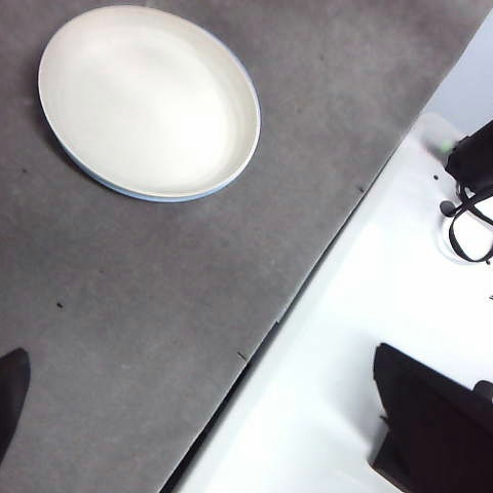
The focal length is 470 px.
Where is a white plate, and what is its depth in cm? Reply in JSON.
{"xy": [151, 105], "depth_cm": 45.4}
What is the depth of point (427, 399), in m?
0.095
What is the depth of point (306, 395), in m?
0.404
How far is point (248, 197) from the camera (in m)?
0.456
